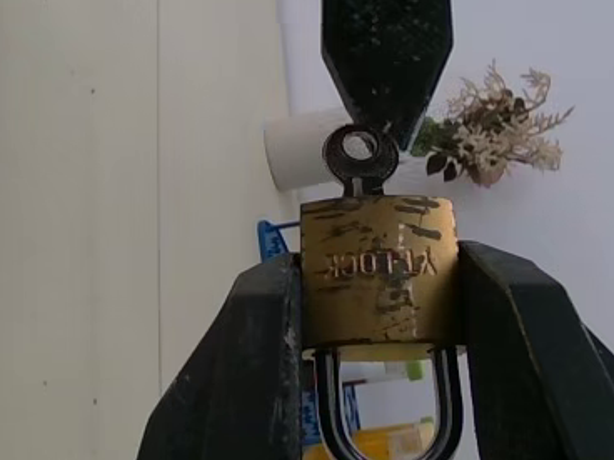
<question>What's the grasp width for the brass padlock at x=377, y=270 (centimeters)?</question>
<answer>approx. 2.3 cm</answer>
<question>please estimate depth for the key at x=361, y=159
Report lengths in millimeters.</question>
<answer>approx. 111 mm</answer>
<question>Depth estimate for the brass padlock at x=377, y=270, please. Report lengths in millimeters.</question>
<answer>approx. 95 mm</answer>
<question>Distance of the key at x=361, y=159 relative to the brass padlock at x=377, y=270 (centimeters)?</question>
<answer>approx. 2.4 cm</answer>
